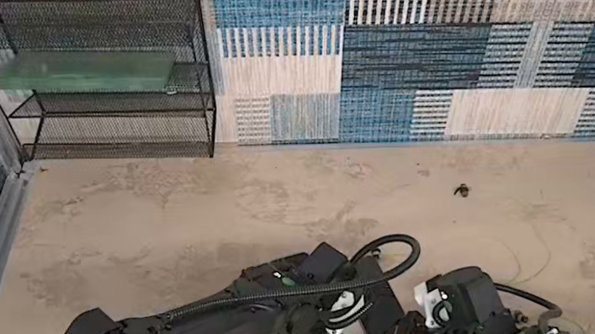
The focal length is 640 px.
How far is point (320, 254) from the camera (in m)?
0.757
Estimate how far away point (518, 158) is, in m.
1.215
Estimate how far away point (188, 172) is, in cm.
119.8
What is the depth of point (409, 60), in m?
1.129
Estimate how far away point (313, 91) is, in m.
1.179
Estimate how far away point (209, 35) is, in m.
1.078
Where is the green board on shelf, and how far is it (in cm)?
(10, 71), 103.1 cm
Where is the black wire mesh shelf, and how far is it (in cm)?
(96, 63), 108.3 cm
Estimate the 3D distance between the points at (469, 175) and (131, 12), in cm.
66.3
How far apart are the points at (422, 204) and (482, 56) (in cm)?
28.1
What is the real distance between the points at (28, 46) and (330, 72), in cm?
52.2
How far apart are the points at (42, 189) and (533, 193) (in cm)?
91.4
